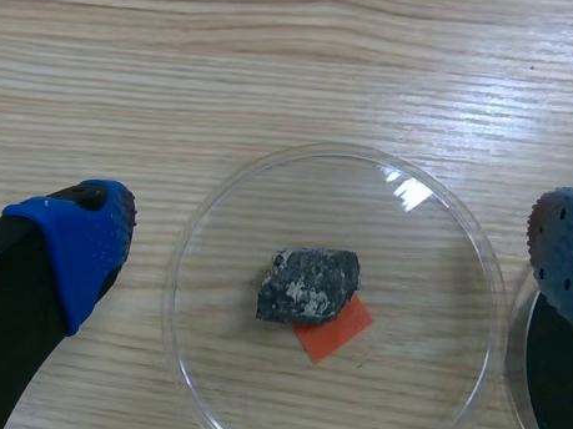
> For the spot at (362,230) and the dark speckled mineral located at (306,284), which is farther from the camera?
the spot at (362,230)
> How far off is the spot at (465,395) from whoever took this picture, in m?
0.137m
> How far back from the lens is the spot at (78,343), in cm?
14.3cm
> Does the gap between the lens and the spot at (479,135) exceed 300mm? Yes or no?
no
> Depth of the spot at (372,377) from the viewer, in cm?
13.9cm
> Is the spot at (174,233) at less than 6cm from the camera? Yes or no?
no
